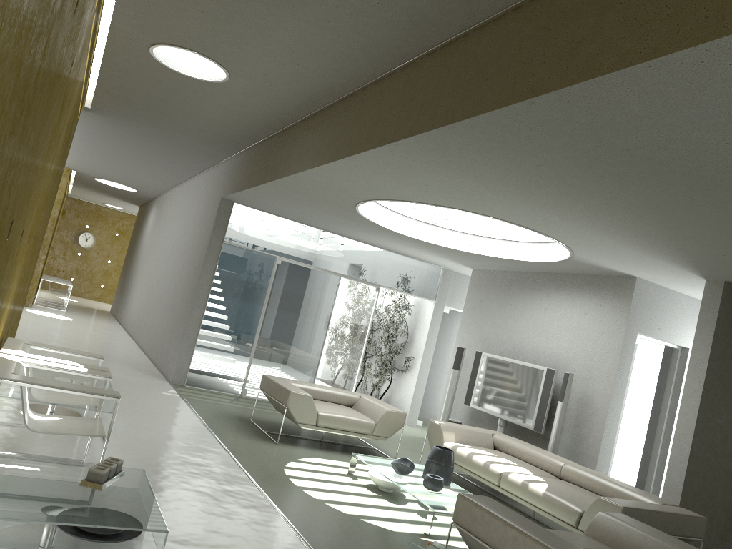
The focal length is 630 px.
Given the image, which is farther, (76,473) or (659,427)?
(659,427)

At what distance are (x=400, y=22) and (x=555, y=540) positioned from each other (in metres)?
3.12

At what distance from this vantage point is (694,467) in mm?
6106

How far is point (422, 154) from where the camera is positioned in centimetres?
452

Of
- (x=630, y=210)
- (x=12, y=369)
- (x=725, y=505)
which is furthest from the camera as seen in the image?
(x=725, y=505)

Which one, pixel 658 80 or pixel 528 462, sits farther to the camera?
pixel 528 462

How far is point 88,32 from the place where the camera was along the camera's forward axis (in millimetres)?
4350

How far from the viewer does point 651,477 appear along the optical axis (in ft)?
24.7

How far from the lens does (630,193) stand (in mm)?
4219

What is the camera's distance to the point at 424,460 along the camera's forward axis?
7.78 metres

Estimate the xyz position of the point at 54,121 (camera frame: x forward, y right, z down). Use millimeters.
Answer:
(3502, -1720, -847)

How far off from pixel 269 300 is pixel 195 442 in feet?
12.0

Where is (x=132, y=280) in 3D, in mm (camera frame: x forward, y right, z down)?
(15982, -5884, 153)

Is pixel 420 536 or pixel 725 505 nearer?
pixel 420 536

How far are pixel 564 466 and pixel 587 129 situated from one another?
4.12m

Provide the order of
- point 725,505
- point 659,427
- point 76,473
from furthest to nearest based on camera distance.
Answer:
point 659,427 > point 725,505 > point 76,473

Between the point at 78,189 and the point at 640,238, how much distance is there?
17.5 metres

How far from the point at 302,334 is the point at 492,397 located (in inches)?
118

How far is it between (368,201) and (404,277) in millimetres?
3903

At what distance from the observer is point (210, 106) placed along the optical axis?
22.4 feet

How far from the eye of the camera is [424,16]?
3800mm

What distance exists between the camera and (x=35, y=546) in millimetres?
2685

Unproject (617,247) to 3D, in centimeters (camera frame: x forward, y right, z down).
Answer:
(592, 235, -25)
